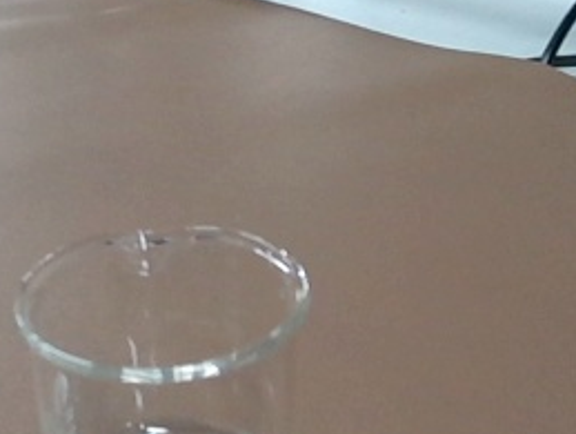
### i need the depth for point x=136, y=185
Approximately 32.3 cm.

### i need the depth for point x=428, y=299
Approximately 25.3 cm.

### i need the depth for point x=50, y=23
Approximately 54.6 cm.

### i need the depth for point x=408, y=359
Approximately 22.7 cm.

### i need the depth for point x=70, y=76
Approximately 44.3 cm.

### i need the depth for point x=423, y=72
Approximately 44.8 cm.

